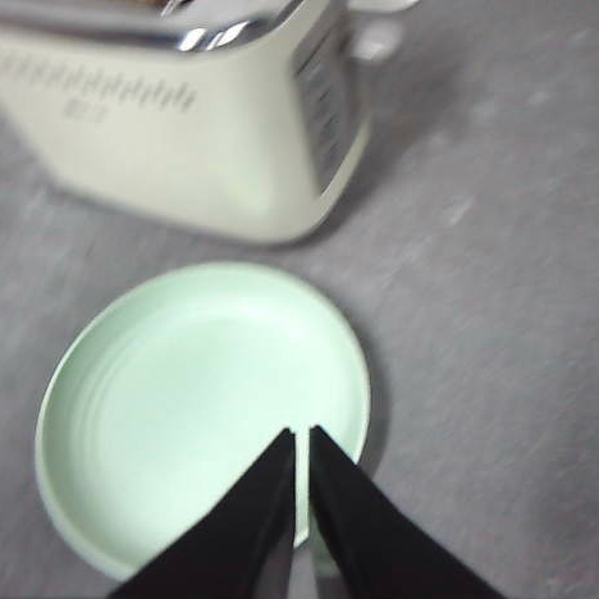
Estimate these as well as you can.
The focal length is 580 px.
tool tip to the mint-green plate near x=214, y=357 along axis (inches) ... 9
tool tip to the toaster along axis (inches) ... 9
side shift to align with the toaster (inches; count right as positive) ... -2
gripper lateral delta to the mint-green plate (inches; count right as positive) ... -2
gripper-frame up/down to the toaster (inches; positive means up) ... +2
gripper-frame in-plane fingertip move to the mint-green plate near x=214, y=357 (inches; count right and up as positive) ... [-2, -4]
